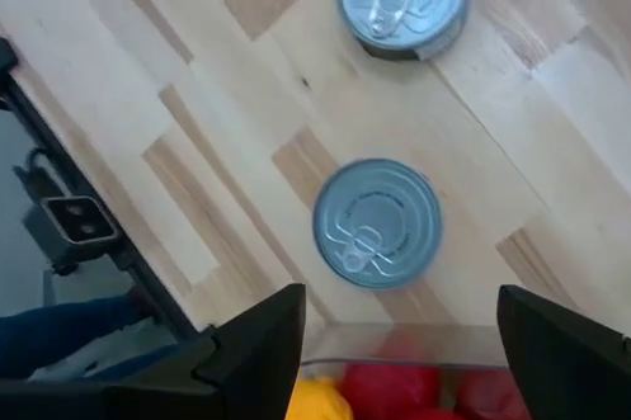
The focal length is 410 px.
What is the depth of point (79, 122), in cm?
34.5
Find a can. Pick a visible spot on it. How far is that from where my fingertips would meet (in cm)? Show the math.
Where the fingertips would meet: at (404, 300), depth ≈ 10.9 cm
Can: at (404, 29), depth ≈ 25.3 cm
Forward = object depth − fingertip depth = 25.3 − 10.9 = 14.4 cm
Right of the fingertips ≈ 1.4 cm
Down from the fingertips ≈ -14.2 cm
Distance = √(forward² + right² + down²) = √(14.4² + 1.4² + (-14.2)²) = 20.3 cm
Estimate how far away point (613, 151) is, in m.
0.262
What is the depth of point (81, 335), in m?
1.012
